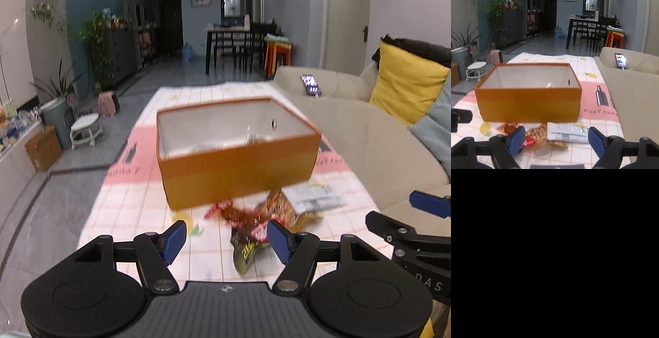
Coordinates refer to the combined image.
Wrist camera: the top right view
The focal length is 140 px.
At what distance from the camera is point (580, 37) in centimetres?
463.7

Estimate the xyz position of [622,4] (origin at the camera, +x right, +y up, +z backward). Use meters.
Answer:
(1.478, 1.797, -2.636)

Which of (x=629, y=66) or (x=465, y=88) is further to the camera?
(x=465, y=88)

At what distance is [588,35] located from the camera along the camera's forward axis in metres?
3.709

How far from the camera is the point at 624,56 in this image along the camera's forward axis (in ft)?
3.251

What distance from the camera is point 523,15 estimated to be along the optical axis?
14.456ft

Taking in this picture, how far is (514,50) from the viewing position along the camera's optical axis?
9.967 ft

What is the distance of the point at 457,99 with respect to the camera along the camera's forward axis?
121.7 cm

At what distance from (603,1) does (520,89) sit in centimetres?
528.0

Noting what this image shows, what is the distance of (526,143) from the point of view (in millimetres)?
310

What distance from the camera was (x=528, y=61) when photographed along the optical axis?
0.951 metres

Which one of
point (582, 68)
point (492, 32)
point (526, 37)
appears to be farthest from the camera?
point (526, 37)

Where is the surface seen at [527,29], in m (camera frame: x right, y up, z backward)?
(-0.976, 1.941, -4.867)

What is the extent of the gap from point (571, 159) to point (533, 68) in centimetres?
36.2

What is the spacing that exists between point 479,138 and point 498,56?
1923 mm

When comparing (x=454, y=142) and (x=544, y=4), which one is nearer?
(x=454, y=142)

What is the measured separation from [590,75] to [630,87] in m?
0.223
